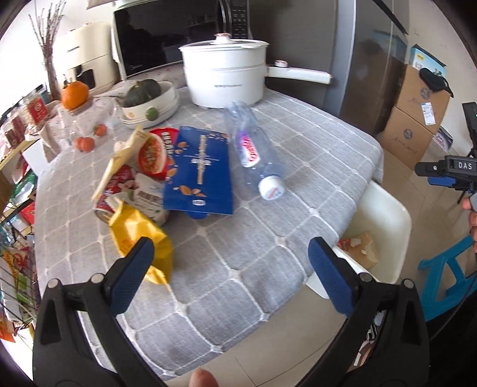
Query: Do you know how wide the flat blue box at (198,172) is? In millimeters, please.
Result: Something like 88 millimeters.
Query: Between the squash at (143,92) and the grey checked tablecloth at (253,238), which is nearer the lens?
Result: It looks like the grey checked tablecloth is nearer.
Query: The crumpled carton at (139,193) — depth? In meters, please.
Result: Somewhere near 0.230 meters.
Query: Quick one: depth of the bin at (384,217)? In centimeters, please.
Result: Maybe 33.4 centimeters.
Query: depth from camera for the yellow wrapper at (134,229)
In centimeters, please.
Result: The yellow wrapper at (134,229) sits about 18.0 centimeters away.
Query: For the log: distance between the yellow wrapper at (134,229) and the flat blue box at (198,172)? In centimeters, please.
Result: Straight line: 11.5 centimeters.
